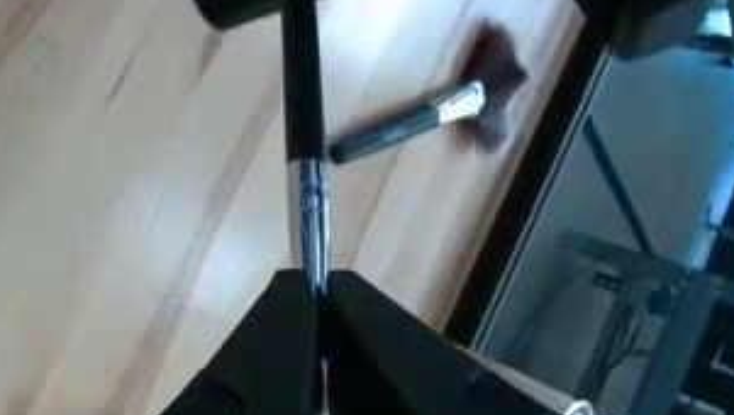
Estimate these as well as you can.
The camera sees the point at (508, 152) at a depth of 49.5 cm.
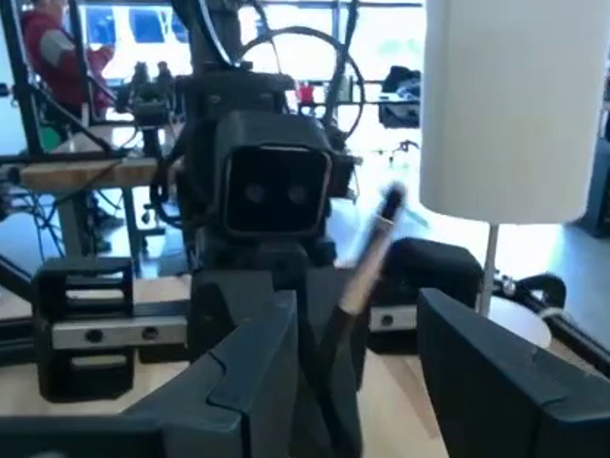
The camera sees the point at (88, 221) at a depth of 159.2 cm.
